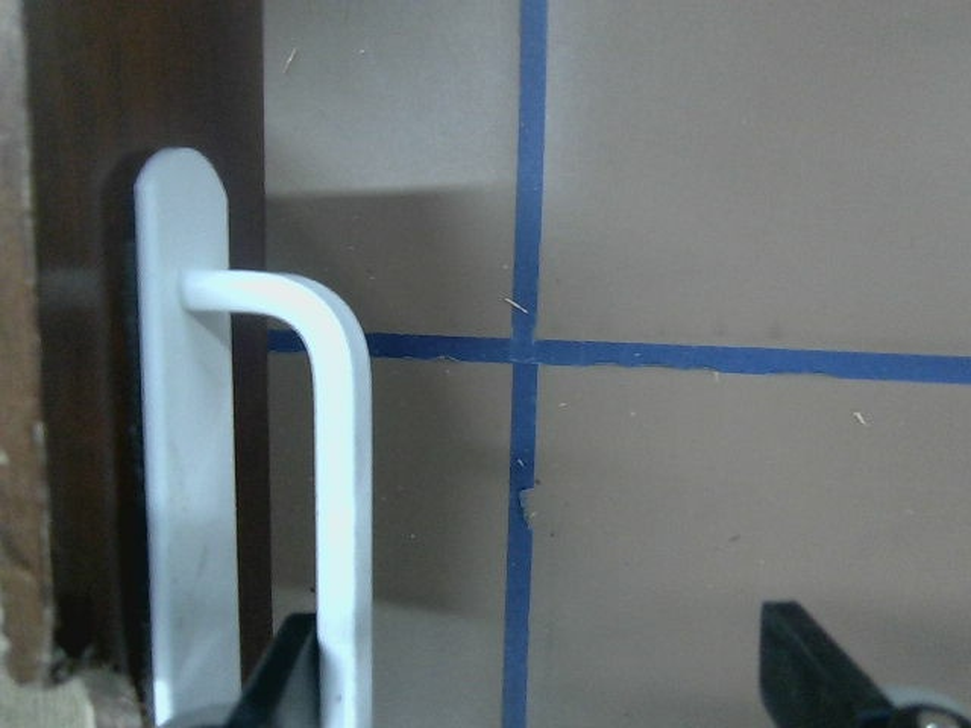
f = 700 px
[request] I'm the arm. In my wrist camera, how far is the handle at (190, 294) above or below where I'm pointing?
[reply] Up by 2.9 inches
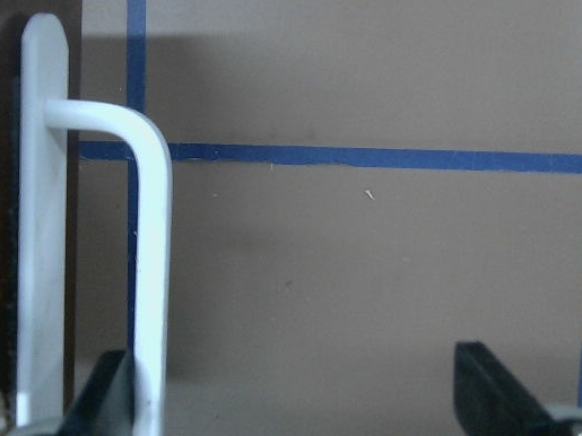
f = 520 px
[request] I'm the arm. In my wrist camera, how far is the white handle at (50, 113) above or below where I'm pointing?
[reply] Up by 2.9 inches
